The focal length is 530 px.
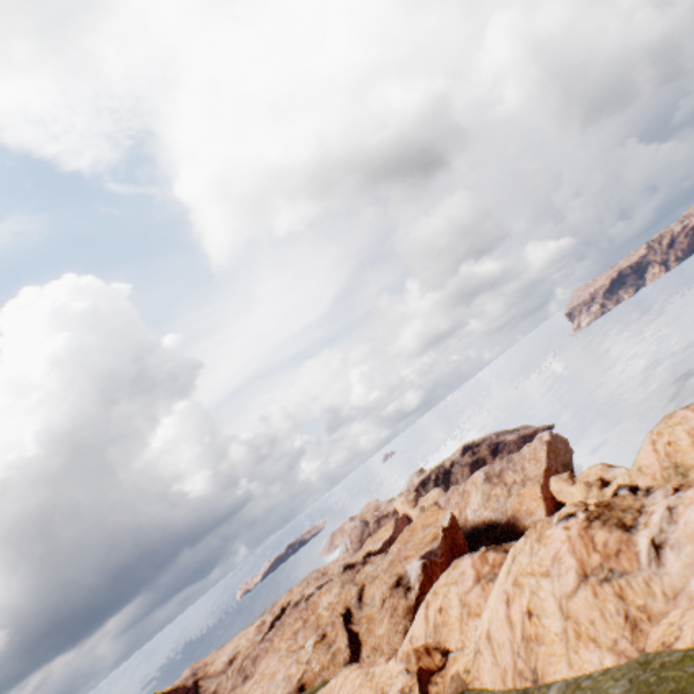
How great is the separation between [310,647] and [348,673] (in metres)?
20.3

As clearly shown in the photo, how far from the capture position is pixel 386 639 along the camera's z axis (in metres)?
54.3

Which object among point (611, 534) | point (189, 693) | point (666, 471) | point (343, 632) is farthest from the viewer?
point (189, 693)

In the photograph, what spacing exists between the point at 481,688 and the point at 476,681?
2.66ft

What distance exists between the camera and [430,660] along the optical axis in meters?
35.0

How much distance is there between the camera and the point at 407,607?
55.0m

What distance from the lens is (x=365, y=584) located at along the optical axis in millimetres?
67062

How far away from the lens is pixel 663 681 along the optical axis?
18819 millimetres

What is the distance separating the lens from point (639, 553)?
24.8 meters

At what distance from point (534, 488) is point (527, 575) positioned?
50328 millimetres

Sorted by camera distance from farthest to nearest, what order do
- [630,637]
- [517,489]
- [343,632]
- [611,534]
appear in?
[517,489] → [343,632] → [611,534] → [630,637]

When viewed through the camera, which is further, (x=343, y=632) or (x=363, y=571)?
(x=363, y=571)

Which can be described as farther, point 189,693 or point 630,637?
point 189,693

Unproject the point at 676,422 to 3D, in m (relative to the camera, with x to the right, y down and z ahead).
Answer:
(31.47, 7.12, 47.25)

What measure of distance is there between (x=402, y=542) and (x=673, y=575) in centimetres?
5457

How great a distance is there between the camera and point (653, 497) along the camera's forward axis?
26.7 m

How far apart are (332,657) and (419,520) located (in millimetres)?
24154

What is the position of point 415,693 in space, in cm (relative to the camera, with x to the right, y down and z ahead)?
(445, 2032, 3301)

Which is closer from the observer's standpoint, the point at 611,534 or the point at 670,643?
the point at 670,643

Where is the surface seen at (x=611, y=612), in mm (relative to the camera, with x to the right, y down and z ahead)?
(12490, 12290, 24478)

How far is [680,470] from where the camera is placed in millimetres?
43892

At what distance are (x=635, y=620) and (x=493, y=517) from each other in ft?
195

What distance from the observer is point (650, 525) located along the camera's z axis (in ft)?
82.1
